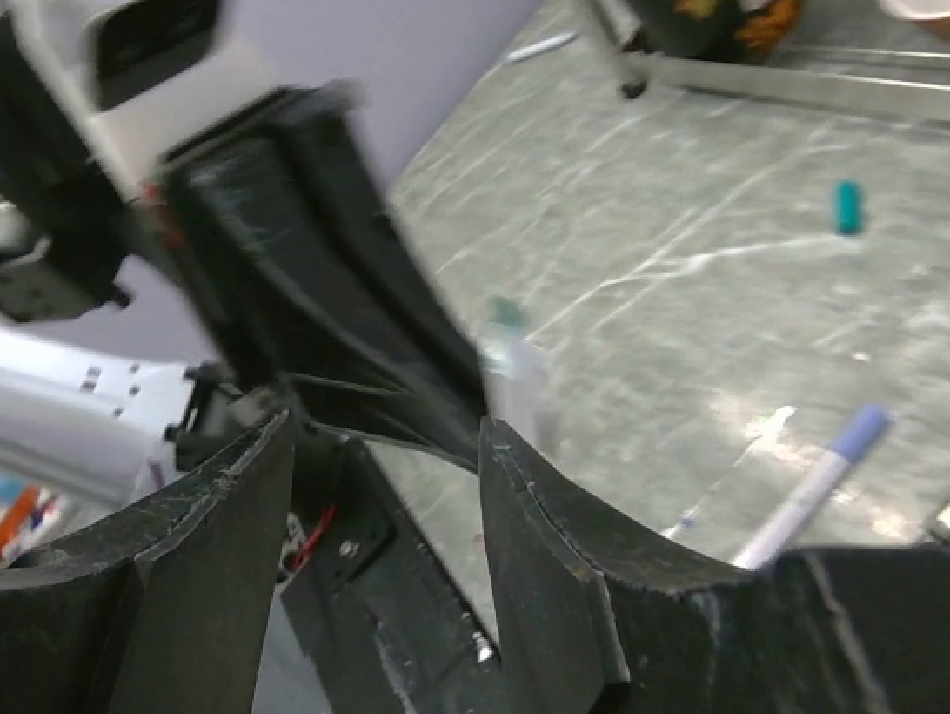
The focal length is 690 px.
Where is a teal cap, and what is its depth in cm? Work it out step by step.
Position in the image: (846, 204)
Edge pixels: (849, 181), (849, 234)
Apparent size = 234 - 181 = 53 px
Physical size ~ 3.2 cm
Distance = focal length * physical size / apparent size = 690 * 3.2 / 53 = 41.7 cm
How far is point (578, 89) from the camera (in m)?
0.621
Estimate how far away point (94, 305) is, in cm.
29.6
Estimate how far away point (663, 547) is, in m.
0.079
